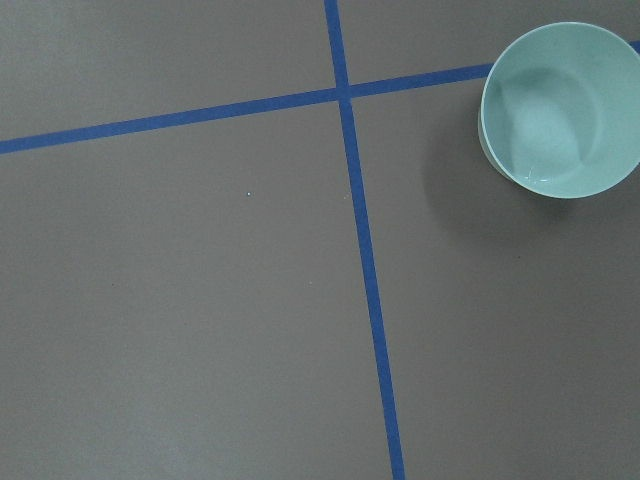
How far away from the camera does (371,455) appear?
39.0cm

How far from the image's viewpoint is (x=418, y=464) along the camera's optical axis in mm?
389

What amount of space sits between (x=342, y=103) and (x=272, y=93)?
0.057 meters

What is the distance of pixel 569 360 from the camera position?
0.380m

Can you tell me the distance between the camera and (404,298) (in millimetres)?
381

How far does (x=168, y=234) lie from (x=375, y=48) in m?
0.225

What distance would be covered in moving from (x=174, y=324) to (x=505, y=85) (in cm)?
33.1

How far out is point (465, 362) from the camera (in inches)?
15.08

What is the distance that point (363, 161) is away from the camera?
14.77 inches

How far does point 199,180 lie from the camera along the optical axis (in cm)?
38.0

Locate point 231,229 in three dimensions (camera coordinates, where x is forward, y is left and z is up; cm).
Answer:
(38.2, 7.3, 1.0)

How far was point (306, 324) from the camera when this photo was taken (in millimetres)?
385

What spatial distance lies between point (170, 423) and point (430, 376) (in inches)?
8.75

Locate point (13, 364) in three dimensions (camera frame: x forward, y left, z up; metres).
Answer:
(0.394, 0.261, -0.104)

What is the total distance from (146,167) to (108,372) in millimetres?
176

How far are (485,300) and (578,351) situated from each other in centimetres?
8.7

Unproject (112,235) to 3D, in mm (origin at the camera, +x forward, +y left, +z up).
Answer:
(385, 172, 5)

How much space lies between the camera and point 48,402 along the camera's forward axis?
39.5 centimetres
